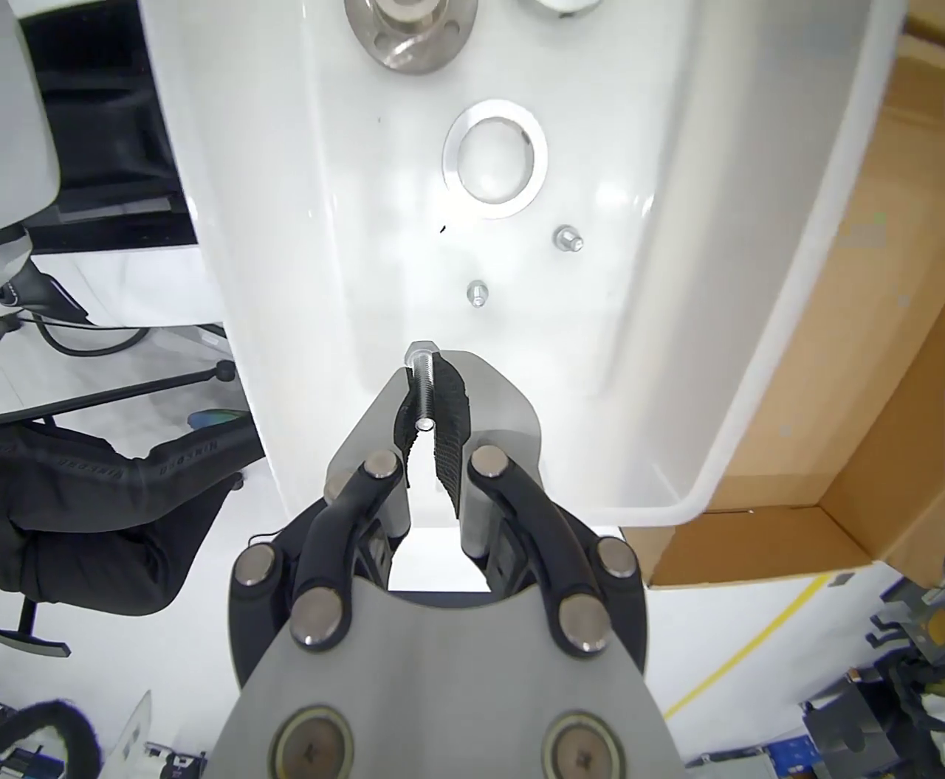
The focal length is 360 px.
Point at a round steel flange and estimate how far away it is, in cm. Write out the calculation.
Position in the image: (410, 37)
Opposite edges: (356, 37), (468, 37)
Apparent span = 468 - 356 = 112 px
Real span: about 4.7 cm
Depth = focal length * real span / apparent span = 360 * 4.7 / 112 = 15.1 cm
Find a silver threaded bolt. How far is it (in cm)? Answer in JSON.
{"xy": [422, 387], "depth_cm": 12.5}
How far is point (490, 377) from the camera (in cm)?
11.0
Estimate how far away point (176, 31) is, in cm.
8.3
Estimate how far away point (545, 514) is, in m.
0.075
